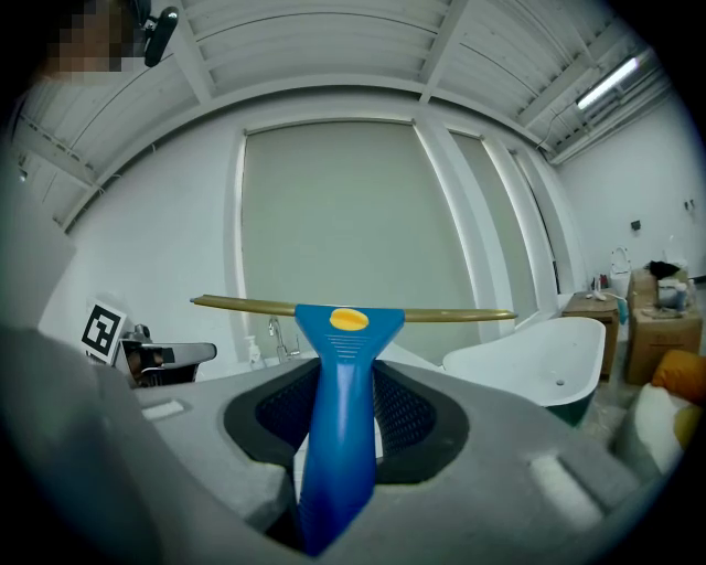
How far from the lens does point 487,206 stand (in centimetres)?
94.8

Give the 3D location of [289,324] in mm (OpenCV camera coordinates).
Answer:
(-344, 235, 852)

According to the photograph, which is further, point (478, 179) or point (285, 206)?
point (478, 179)

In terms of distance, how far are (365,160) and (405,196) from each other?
1.299 ft

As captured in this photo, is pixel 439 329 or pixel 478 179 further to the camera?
pixel 478 179

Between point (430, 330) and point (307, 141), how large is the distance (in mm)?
1591

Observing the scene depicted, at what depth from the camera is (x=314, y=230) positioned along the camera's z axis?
94.2 centimetres

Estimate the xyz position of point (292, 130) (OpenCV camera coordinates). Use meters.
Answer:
(-0.481, -1.204, 1.014)

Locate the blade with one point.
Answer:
[453,315]

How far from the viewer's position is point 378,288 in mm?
947

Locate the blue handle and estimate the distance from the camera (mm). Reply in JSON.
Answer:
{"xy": [343, 397], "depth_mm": 84}

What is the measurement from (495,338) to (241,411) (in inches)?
54.13

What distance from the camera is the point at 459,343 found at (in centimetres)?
97.2

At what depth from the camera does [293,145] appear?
99.8cm

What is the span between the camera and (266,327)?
0.848 meters

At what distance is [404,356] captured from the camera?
1.982ft

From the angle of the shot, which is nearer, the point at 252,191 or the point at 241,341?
the point at 241,341

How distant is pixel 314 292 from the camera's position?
0.903 metres

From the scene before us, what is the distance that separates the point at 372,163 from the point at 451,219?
27.50 inches
